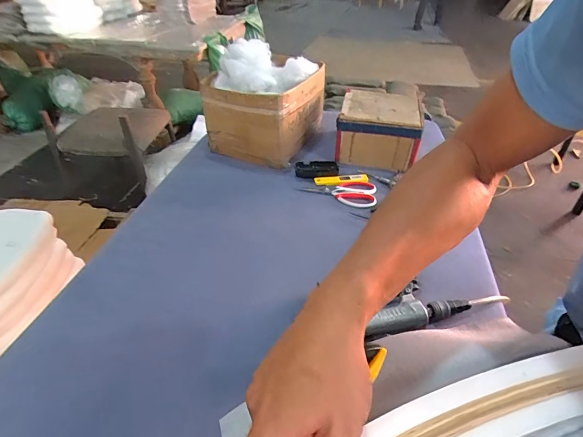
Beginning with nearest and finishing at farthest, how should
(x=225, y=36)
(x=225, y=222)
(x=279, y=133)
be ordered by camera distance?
1. (x=225, y=222)
2. (x=279, y=133)
3. (x=225, y=36)

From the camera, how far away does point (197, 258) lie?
707 millimetres

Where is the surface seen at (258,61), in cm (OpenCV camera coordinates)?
(-8.8, -42.1, 94.8)

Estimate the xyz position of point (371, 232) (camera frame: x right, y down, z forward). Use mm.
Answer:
(66, 12, 292)

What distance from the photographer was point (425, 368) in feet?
1.121

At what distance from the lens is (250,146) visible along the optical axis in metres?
0.931

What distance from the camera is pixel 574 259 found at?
65.04 inches

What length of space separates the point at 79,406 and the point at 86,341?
10.0cm

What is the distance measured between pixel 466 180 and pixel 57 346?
1.948ft

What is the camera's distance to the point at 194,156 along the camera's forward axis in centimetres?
101.0

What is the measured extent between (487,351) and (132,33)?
281.7 cm

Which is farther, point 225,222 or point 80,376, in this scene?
point 225,222

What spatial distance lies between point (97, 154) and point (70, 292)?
1.433 m

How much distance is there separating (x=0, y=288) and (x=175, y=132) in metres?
1.852

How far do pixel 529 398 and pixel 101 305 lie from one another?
0.609 metres

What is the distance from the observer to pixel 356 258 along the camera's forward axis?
0.881ft

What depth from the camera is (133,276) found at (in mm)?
663

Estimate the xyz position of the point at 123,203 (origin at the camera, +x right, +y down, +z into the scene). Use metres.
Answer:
(-1.043, -0.095, 2.184)

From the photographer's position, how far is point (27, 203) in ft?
6.175

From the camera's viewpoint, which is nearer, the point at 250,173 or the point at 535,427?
the point at 535,427

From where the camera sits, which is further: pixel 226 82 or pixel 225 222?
pixel 226 82

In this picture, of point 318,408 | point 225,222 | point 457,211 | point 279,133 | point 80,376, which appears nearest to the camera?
point 318,408

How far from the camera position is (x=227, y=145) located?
98.6cm
